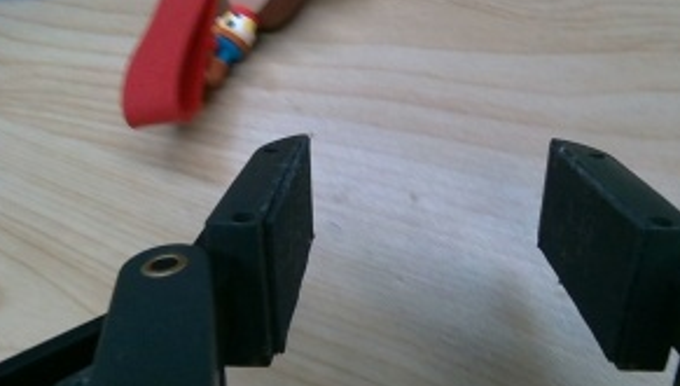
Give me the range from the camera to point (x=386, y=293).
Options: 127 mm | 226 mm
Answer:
127 mm
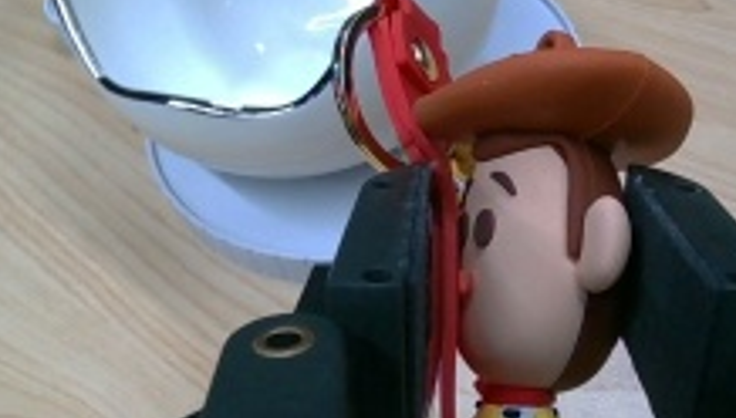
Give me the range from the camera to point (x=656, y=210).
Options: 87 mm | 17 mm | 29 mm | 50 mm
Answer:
87 mm
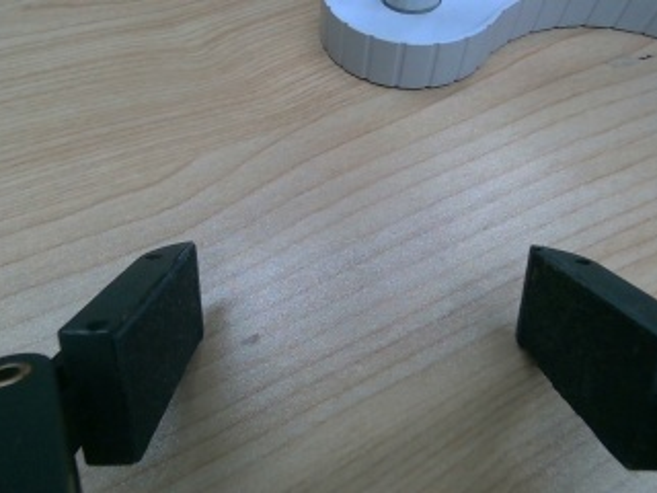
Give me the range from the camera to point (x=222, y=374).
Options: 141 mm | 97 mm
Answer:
141 mm
